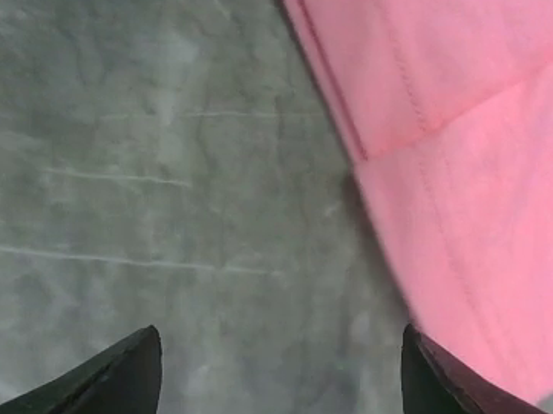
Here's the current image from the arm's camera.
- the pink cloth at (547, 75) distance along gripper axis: 2.6 inches
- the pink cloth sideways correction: Right: 2.9 inches
